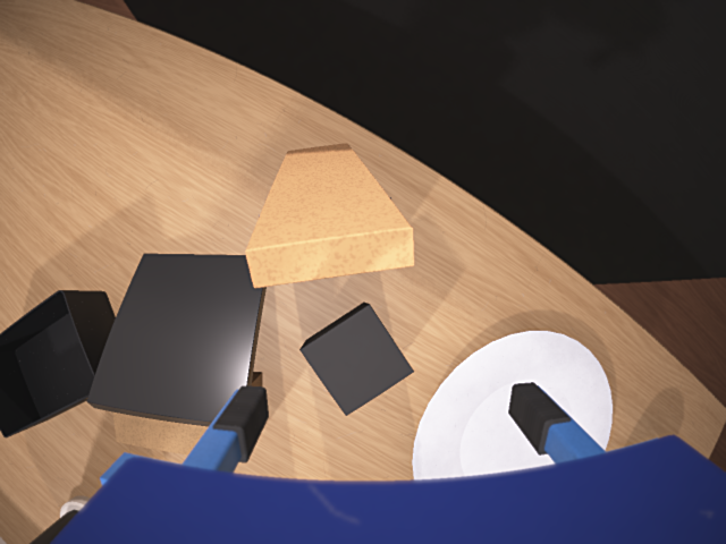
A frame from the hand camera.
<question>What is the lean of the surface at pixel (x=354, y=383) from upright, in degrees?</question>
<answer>90</answer>
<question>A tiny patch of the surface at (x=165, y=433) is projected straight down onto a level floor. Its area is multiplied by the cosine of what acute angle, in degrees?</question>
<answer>0</answer>
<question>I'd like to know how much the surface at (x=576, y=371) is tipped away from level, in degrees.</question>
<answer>9</answer>
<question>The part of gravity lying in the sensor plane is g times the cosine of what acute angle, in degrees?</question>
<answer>85</answer>
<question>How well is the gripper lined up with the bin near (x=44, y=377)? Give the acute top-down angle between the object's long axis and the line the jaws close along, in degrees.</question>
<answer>26</answer>
